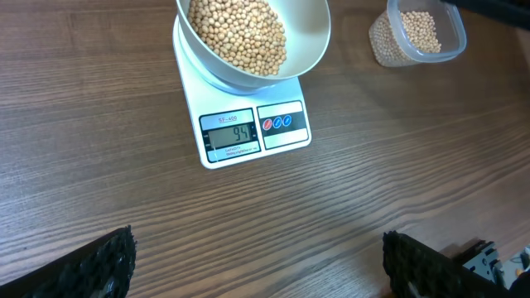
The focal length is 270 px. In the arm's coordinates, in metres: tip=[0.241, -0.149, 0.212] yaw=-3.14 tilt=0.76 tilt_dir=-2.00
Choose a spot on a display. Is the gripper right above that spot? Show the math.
Display: pixel (233, 136)
Going straight down, the gripper lands at: (190, 219)
Gap right in the picture ~ 0.040 m
Gap up in the picture ~ 0.096 m
Picture right, in the arm's axes = (cos(yaw), sin(yaw)) = (cos(-3.14), sin(-3.14)) = (-1.000, -0.002)
Picture up, in the arm's axes = (-sin(yaw), cos(yaw)) = (0.002, -1.000)
Move = gap right * picture right + gap up * picture up = 0.040 * (-1.000, -0.002) + 0.096 * (0.002, -1.000) = (-0.040, -0.096) m
Target = tip + move = (0.241, -0.149) + (-0.040, -0.096) = (0.201, -0.245) m
Length of the move = sqrt((-0.040)**2 + (-0.096)**2) = 0.104 m
Lined up (within 0.02 m)? 0.104 >= 0.02, so no
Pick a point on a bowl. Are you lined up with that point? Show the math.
Bowl: pixel (304, 16)
Going straight down, the gripper lands at: (190, 219)
Gap right in the picture ~ 0.107 m
Gap up in the picture ~ 0.238 m
Picture right, in the arm's axes = (cos(yaw), sin(yaw)) = (cos(-3.14), sin(-3.14)) = (-1.000, -0.002)
Picture up, in the arm's axes = (-sin(yaw), cos(yaw)) = (0.002, -1.000)
Move = gap right * picture right + gap up * picture up = 0.107 * (-1.000, -0.002) + 0.238 * (0.002, -1.000) = (-0.107, -0.238) m
Target = tip + move = (0.241, -0.149) + (-0.107, -0.238) = (0.134, -0.387) m
Length of the move = sqrt((-0.107)**2 + (-0.238)**2) = 0.261 m
Lined up (within 0.02 m)? 0.261 >= 0.02, so no
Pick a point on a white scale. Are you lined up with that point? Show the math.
White scale: pixel (251, 124)
Going straight down, the gripper lands at: (190, 219)
Gap right in the picture ~ 0.061 m
Gap up in the picture ~ 0.113 m
Picture right, in the arm's axes = (cos(yaw), sin(yaw)) = (cos(-3.14), sin(-3.14)) = (-1.000, -0.002)
Picture up, in the arm's axes = (-sin(yaw), cos(yaw)) = (0.002, -1.000)
Move = gap right * picture right + gap up * picture up = 0.061 * (-1.000, -0.002) + 0.113 * (0.002, -1.000) = (-0.061, -0.113) m
Target = tip + move = (0.241, -0.149) + (-0.061, -0.113) = (0.180, -0.262) m
Length of the move = sqrt((-0.061)**2 + (-0.113)**2) = 0.128 m
Lined up (within 0.02 m)? 0.128 >= 0.02, so no
